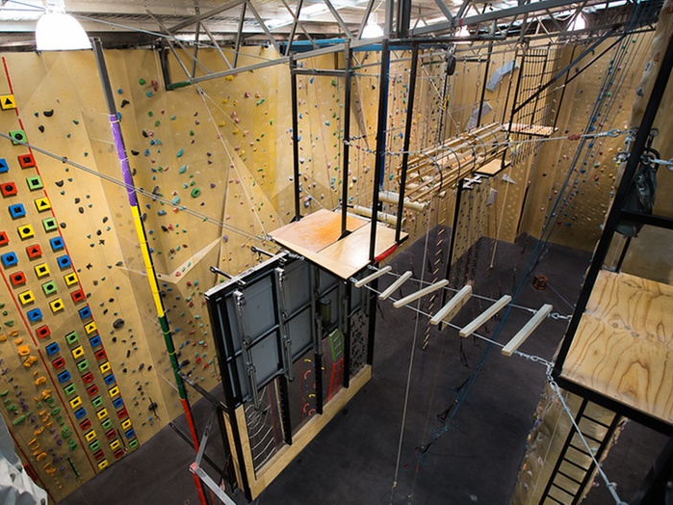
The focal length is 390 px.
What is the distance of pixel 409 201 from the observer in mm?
3621

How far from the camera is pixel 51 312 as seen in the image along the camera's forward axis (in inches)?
139

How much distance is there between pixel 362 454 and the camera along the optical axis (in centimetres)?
474

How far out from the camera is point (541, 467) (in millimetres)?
3204

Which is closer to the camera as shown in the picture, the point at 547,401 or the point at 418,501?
the point at 547,401

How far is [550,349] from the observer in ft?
20.6

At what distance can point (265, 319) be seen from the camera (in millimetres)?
3800

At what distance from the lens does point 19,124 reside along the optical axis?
2966 millimetres

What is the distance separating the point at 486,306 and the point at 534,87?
4.14 m

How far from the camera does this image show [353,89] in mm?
6275

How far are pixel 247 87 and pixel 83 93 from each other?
5.95ft

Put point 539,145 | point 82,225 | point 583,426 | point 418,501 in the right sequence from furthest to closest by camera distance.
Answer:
point 539,145
point 418,501
point 82,225
point 583,426

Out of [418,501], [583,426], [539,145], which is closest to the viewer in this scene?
[583,426]

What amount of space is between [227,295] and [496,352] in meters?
4.66

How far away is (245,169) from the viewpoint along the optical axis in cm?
485

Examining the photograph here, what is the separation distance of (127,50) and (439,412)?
5.39m

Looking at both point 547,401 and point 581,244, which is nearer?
point 547,401

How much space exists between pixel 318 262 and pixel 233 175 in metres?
2.05

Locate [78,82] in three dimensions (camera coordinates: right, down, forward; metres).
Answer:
(-2.18, -1.43, 3.21)

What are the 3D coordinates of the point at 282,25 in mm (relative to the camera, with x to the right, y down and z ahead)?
(-607, -2519, 4335)

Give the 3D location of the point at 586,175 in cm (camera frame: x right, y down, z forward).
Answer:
(506, -155, 822)

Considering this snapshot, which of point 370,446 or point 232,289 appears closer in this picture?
point 232,289

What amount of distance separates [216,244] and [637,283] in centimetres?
407
